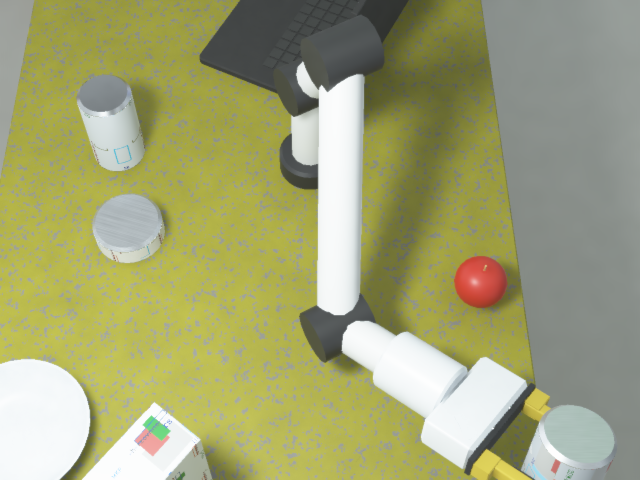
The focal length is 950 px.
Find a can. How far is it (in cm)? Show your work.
Pixel: (111, 122)
Endpoints: (87, 131), (136, 114)
Size in the image = sqrt((136 - 87)**2 + (131 - 114)**2) = 52 px
Actual size ~ 6.2 cm
Distance from the camera = focal length * actual size / size in the image = 950 * 6.2 / 52 = 113.3 cm
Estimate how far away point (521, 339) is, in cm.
111.9
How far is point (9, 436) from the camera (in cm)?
104.8
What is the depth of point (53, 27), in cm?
136.6
